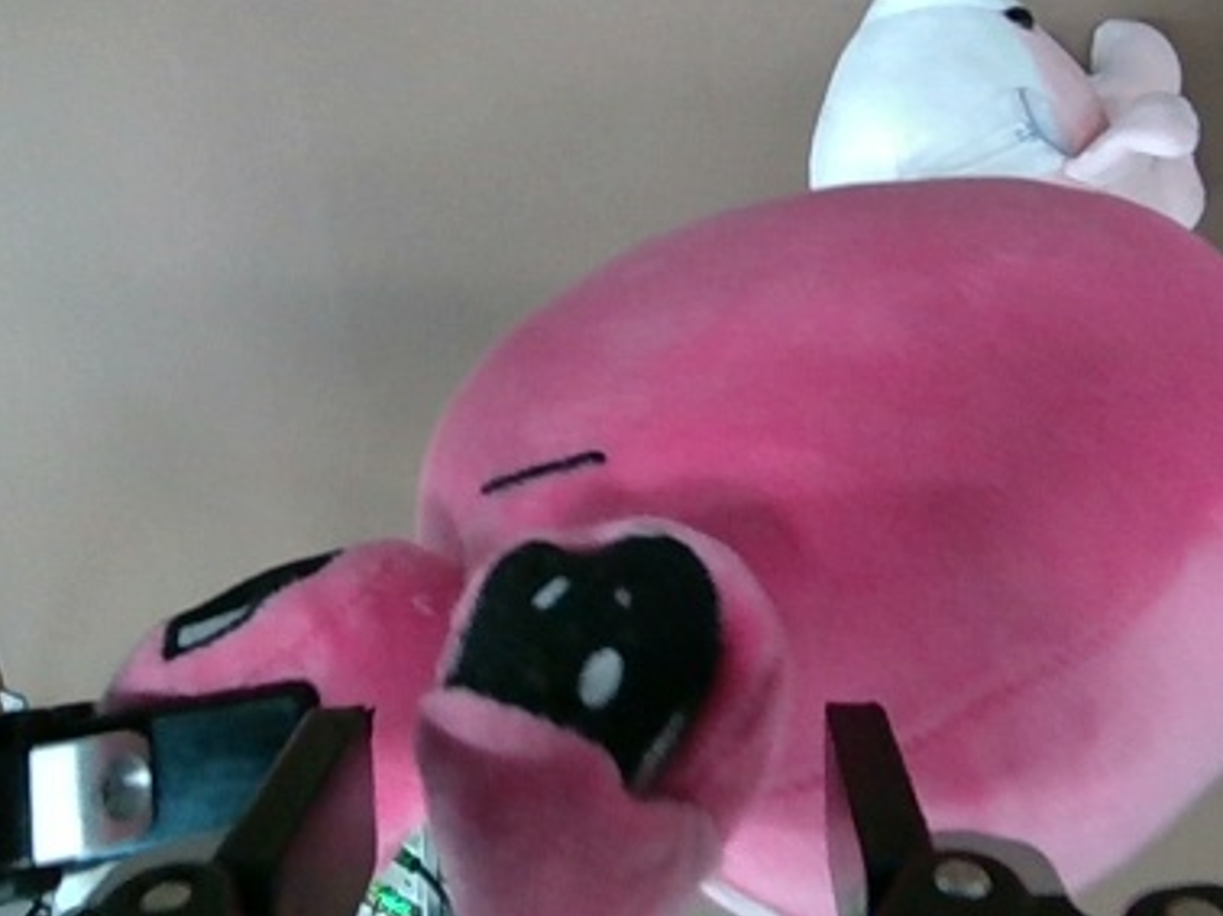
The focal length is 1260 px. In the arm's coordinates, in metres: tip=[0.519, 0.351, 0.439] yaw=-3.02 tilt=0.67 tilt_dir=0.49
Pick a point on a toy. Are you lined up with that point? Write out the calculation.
Toy: pixel (930, 461)
Spot straight below the gripper: (595, 758)
Offset right in the picture ≈ 0.018 m
Offset up in the picture ≈ 0.023 m
Picture right, in the arm's axes = (cos(yaw), sin(yaw)) = (cos(-3.02), sin(-3.02)) = (-0.993, -0.121)
Picture up, in the arm's axes = (-sin(yaw), cos(yaw)) = (0.121, -0.993)
Move = offset right × picture right + offset up × picture up = 0.018 × (-0.993, -0.121) + 0.023 × (0.121, -0.993) = (-0.015, -0.025) m
Goal = tip + move = (0.519, 0.351) + (-0.015, -0.025) = (0.504, 0.326) m
Distance to move = √((-0.015)² + (-0.025)²) = 0.029 m
Lined up (within 0.02 m)? 0.029 ≥ 0.02, so no
